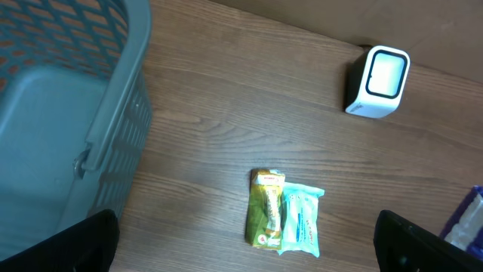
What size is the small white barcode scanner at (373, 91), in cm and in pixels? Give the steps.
Actual span ≈ 13.8 cm
Edge pixels: (367, 117), (384, 46)
Span in pixels = √((384 - 367)² + (117 - 46)²) = 73 px
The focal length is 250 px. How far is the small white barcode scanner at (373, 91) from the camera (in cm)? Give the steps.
Distance = focal length · actual span / span in pixels = 250 · 13.8 / 73 = 47.3 cm
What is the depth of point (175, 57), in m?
0.485
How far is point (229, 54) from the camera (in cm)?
50.3
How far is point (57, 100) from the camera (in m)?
0.421
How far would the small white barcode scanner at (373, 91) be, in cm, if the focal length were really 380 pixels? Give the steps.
Distance = focal length · actual span / span in pixels = 380 · 13.8 / 73 = 71.8 cm
